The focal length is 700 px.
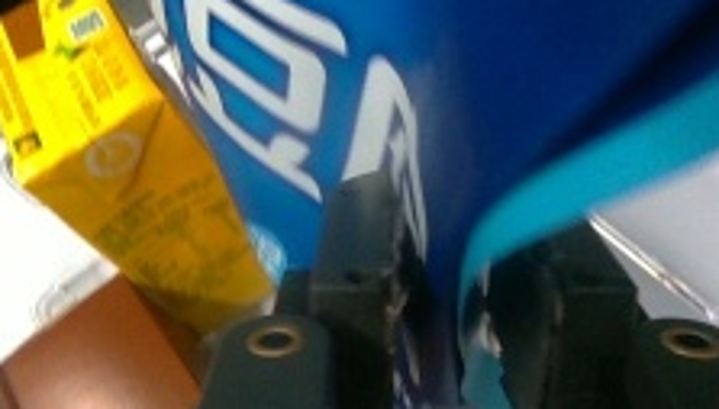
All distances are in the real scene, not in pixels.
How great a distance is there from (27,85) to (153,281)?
6.8 centimetres

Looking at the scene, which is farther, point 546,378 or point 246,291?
point 246,291

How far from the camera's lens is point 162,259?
0.211 metres

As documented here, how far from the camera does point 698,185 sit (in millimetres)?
249

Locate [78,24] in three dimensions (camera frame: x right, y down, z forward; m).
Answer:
(-0.075, -0.049, 0.189)

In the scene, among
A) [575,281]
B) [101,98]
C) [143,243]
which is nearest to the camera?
[575,281]

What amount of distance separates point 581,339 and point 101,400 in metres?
0.153

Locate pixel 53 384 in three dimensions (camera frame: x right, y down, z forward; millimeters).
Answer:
(-85, 50, 195)

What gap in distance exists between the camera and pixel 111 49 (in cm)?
18.1

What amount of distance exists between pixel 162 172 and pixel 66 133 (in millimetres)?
27

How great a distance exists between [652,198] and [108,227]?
0.184m

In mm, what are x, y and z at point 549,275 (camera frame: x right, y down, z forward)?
(21, 8, 76)

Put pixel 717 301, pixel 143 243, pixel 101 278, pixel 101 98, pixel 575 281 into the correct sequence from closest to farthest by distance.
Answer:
pixel 575 281 → pixel 101 98 → pixel 143 243 → pixel 717 301 → pixel 101 278

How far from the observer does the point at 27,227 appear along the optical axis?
12.15 inches

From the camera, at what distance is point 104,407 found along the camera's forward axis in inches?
7.43

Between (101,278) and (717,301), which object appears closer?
(717,301)

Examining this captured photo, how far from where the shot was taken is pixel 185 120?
18.2cm

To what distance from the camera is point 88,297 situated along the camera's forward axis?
208 millimetres

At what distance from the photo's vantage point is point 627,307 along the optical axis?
74mm

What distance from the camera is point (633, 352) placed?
0.233 feet

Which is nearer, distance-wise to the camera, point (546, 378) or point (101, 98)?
point (546, 378)
